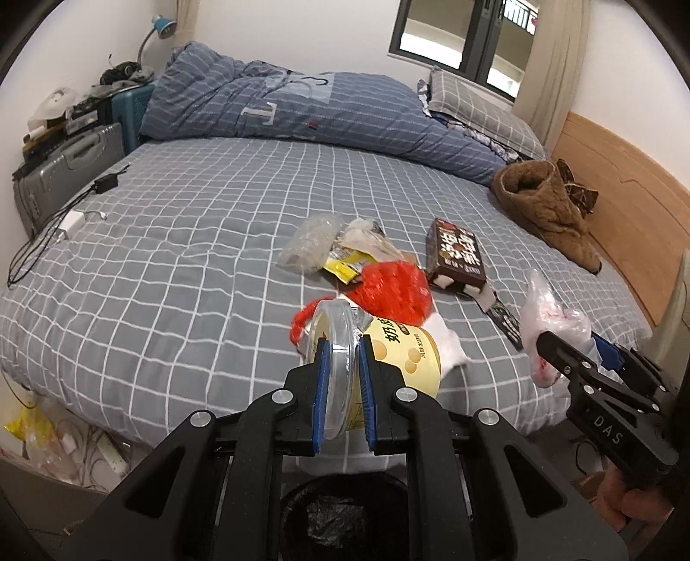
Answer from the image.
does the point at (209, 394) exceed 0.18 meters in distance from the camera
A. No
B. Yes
B
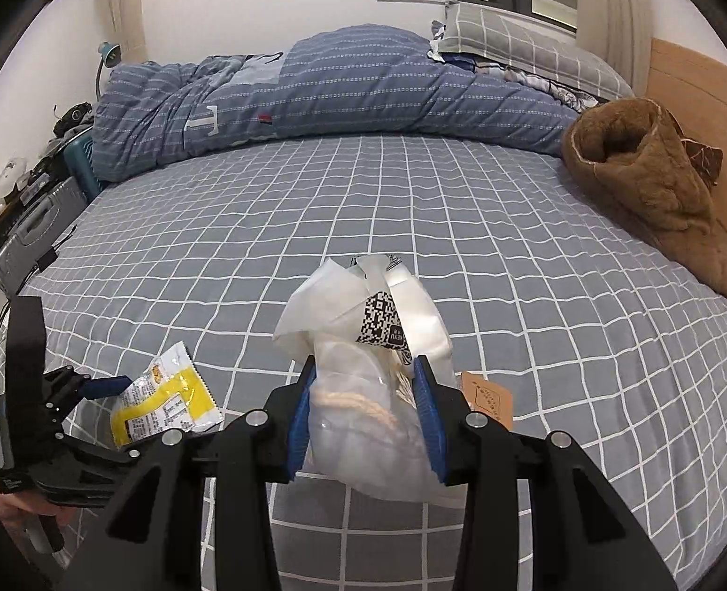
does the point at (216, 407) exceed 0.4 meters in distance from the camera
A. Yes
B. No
B
